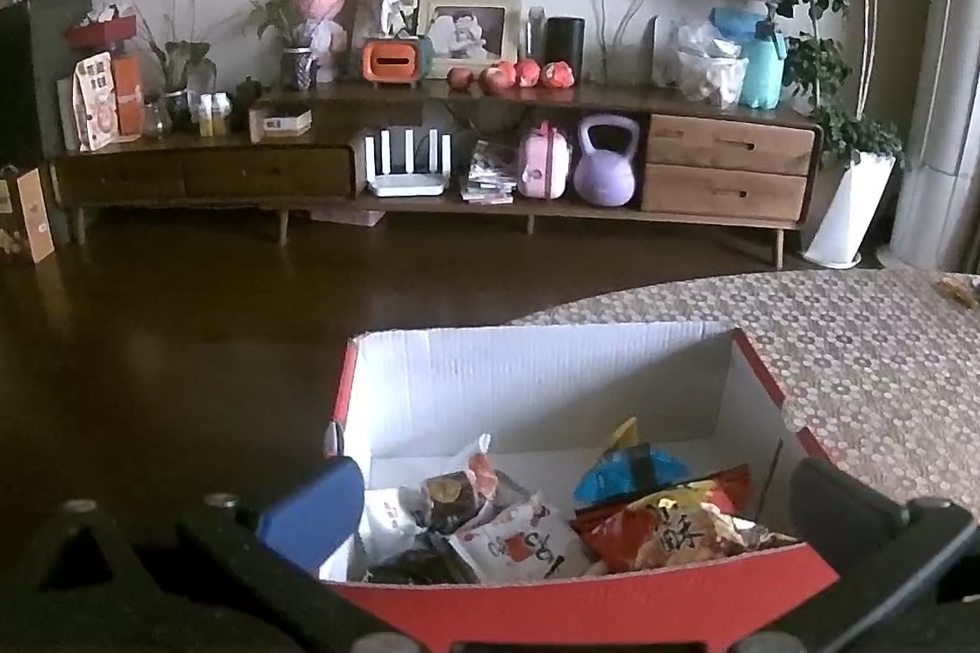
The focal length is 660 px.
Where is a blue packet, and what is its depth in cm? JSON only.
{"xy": [627, 468], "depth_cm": 39.5}
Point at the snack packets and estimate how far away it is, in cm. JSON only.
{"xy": [596, 513], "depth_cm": 37.9}
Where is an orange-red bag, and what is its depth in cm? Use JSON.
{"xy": [673, 523], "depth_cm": 32.0}
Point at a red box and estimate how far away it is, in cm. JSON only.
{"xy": [587, 603], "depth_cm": 27.8}
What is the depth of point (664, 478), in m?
0.38
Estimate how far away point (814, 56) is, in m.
1.83
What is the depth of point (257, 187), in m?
1.81
